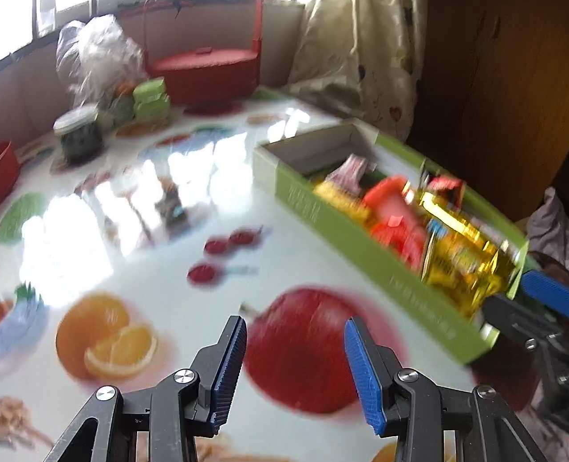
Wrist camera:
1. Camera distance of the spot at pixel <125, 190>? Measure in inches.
The spot at pixel <125, 190> sits about 9.6 in away.
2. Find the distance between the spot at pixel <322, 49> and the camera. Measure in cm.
Depth: 66.3 cm.
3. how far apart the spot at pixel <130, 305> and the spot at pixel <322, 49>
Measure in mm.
796 mm or so.
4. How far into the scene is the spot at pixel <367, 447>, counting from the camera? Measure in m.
Its depth is about 0.107 m.
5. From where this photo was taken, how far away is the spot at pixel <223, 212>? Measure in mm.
Looks like 227 mm.
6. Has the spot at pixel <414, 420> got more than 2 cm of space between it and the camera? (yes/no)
yes
